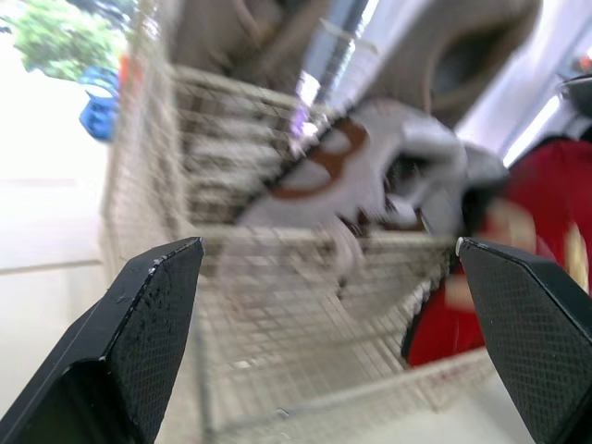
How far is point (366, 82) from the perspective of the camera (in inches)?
9.67

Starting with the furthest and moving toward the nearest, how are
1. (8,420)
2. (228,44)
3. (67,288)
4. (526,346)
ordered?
(67,288) > (228,44) > (526,346) > (8,420)

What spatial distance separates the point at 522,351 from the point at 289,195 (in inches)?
5.28

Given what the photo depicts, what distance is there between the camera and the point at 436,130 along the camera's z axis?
0.187 metres

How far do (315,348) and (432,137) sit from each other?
0.187 meters

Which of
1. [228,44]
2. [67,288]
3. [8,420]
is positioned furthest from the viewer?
[67,288]

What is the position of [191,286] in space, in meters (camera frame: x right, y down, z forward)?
(-0.027, 0.017, 0.092)

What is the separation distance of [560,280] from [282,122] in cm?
17.5

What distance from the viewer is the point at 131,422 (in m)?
0.061

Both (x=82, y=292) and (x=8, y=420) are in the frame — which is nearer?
(x=8, y=420)

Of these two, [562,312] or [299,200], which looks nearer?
[562,312]

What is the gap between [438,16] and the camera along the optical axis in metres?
0.216

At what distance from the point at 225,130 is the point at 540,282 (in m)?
0.173

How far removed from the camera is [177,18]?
0.526ft

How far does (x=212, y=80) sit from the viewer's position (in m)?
0.177

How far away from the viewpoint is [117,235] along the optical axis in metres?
0.248

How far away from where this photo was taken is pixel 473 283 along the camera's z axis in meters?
0.097

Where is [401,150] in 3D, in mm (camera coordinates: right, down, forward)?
(53, -36, 186)

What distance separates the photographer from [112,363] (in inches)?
2.22

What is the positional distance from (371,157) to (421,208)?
0.074 metres

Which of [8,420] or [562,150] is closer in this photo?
[8,420]

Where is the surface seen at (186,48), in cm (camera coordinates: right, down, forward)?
(-5.1, -7.9, 16.6)
